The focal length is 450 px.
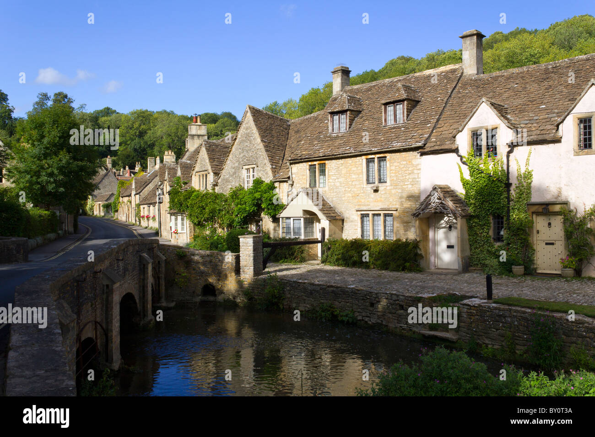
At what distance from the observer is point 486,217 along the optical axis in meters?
20.2

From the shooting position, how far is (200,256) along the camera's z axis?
2452 centimetres

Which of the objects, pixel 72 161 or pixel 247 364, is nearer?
pixel 247 364

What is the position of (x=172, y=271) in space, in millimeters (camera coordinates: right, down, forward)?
(-6866, 2910, 24734)

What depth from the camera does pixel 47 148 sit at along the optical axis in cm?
3491

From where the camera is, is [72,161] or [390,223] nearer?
[390,223]

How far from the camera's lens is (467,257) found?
20656mm

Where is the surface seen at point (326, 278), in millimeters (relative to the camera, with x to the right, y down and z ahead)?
(1314, 2744, 20641)

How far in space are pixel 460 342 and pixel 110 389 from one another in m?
10.3

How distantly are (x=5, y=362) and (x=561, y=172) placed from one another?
765 inches

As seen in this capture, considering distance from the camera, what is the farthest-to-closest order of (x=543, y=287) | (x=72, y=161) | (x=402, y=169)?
(x=72, y=161) → (x=402, y=169) → (x=543, y=287)

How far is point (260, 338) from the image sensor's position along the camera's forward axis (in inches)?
680

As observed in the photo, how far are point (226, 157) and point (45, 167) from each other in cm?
1430

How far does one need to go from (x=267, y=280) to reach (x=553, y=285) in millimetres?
12068

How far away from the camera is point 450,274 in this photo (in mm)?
20234

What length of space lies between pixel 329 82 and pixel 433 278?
58.7m

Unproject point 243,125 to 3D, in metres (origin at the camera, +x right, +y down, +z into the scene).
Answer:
(-3.87, -6.68, 32.06)

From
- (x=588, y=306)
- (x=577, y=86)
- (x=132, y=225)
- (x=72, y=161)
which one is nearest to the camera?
(x=588, y=306)

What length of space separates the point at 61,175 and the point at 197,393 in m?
28.8

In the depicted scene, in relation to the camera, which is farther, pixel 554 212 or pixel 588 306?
pixel 554 212

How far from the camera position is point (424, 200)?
70.3 feet

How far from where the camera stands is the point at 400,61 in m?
79.3

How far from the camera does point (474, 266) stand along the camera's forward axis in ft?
67.9
